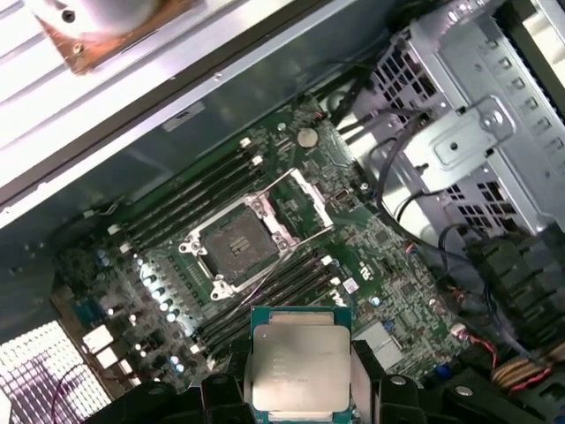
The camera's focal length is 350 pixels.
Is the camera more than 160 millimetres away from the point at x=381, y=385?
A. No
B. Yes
A.
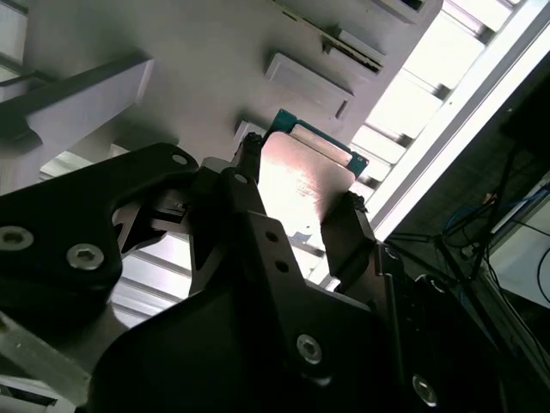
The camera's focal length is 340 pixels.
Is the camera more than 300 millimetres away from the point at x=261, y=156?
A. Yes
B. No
B.
